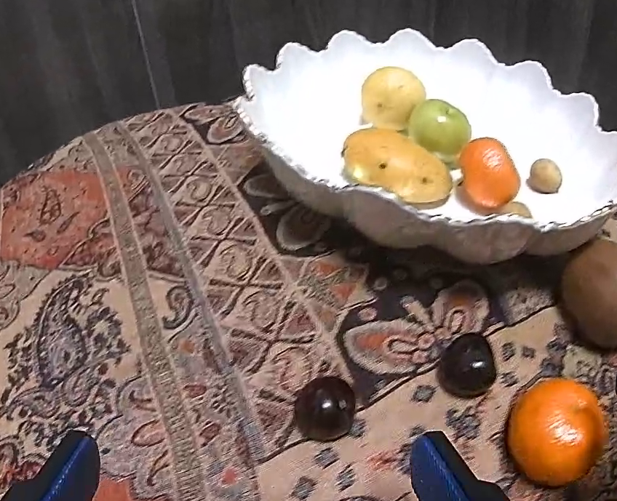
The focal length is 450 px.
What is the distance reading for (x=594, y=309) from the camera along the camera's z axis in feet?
0.651

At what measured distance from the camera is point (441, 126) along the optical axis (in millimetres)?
301

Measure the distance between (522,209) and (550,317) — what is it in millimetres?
70

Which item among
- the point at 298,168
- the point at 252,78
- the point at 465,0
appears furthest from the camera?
the point at 465,0

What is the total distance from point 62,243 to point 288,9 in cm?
42.1

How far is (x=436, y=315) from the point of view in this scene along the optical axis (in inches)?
9.06

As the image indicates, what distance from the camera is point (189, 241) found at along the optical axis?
0.899 ft

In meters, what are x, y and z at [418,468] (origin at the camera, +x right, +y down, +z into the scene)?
(0.030, 0.055, 0.103)

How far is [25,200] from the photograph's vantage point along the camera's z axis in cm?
31.9

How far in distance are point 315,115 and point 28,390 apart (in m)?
0.283

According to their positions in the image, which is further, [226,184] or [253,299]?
[226,184]

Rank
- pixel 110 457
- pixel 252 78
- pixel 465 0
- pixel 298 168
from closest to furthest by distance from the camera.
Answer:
1. pixel 110 457
2. pixel 298 168
3. pixel 252 78
4. pixel 465 0

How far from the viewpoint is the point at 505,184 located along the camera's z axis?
26.6 centimetres

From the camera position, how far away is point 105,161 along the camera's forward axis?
0.356 meters

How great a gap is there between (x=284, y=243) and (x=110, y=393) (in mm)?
135

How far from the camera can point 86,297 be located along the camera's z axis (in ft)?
0.774

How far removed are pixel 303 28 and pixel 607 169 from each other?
1.402 ft

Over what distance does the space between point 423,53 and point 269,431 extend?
1.183 ft

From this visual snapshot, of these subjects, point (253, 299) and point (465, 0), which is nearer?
point (253, 299)

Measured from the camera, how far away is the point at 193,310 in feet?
0.764

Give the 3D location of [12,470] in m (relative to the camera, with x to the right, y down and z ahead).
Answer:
(-0.136, 0.099, 0.155)

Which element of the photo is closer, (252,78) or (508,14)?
(252,78)

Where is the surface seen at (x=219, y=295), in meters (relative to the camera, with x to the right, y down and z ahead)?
(-0.049, 0.025, 0.242)
